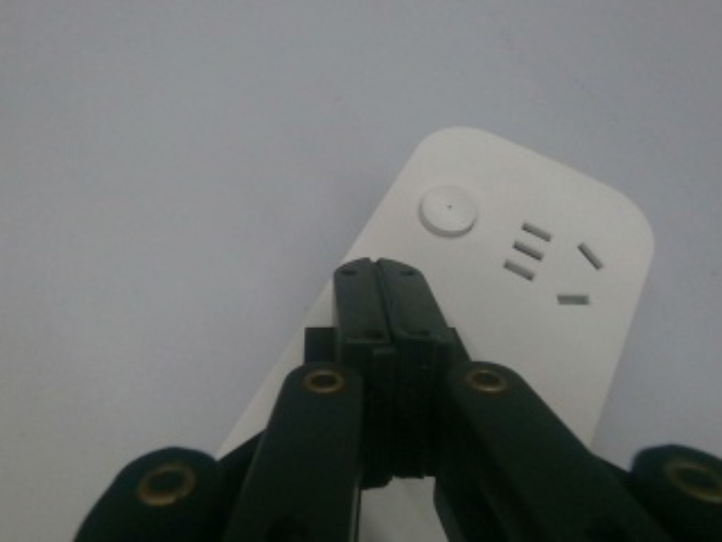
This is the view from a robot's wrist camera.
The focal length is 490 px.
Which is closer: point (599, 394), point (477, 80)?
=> point (599, 394)
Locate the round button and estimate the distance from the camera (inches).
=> (450, 211), 5.1 in
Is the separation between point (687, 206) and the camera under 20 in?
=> yes
